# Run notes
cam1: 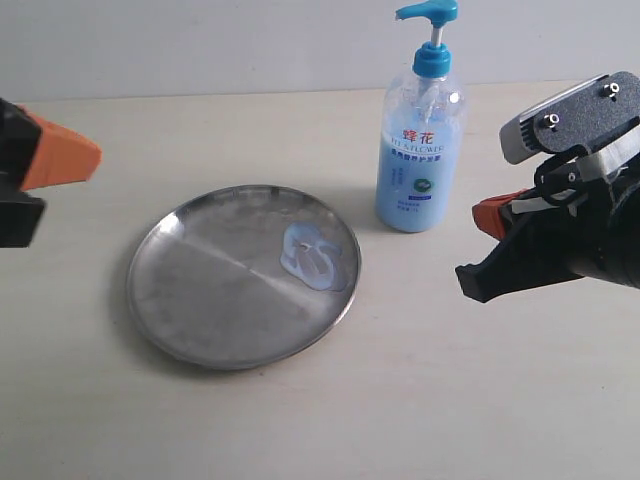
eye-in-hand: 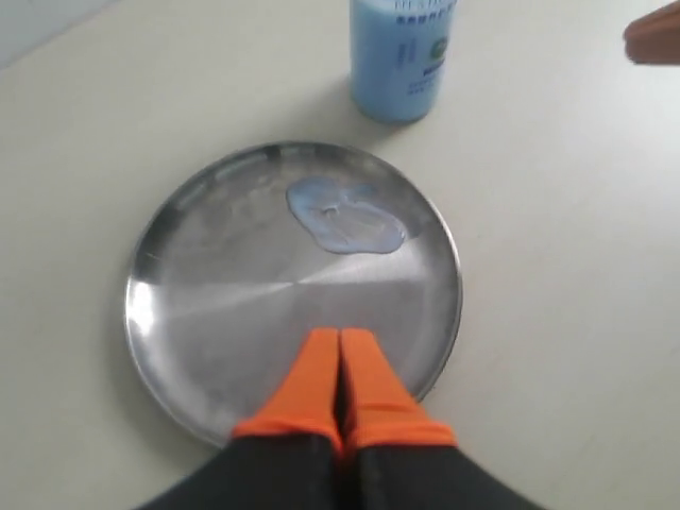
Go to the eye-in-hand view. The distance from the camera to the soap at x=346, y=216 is 0.447m.
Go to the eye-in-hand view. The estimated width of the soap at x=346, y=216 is 0.087m.
